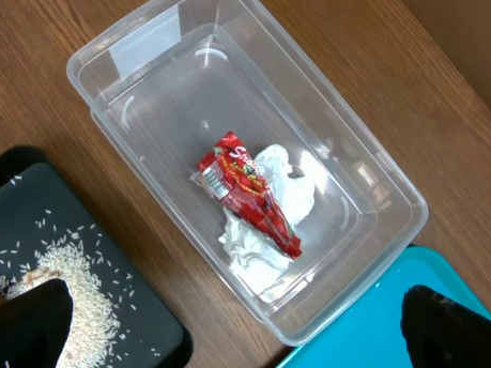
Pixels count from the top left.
From the tips of the fingers, how far forward along the approach axis is the red wrapper? Answer in m. Answer: 0.224 m
State the lateral offset of the red wrapper with respect to the gripper tips. Answer in m. Answer: 0.014 m to the right
